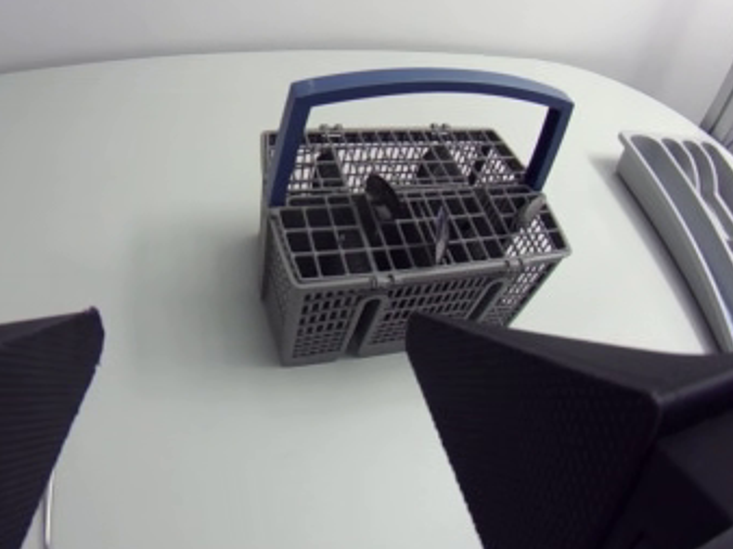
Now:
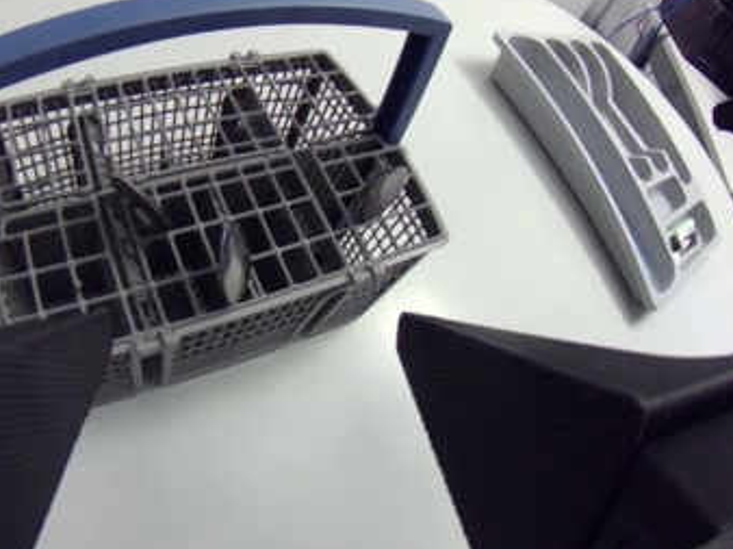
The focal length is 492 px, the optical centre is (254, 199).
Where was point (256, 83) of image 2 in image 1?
[448, 145]
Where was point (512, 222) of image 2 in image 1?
[625, 282]
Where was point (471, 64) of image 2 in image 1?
[600, 159]
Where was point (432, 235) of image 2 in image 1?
[559, 247]
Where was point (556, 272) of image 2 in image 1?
[658, 324]
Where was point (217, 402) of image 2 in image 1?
[395, 374]
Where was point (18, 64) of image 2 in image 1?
[345, 91]
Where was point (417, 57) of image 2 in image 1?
[552, 128]
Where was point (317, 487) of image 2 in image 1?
hidden
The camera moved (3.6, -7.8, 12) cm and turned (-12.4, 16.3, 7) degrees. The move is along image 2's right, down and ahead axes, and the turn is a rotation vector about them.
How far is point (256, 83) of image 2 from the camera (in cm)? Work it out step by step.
Match in image 1: (448, 145)
Lens distortion: too large to triangulate
Estimated depth ≈ 27.4 cm
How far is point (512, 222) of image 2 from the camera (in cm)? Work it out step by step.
Match in image 1: (625, 282)
Lens distortion: too large to triangulate
Estimated depth ≈ 42.2 cm
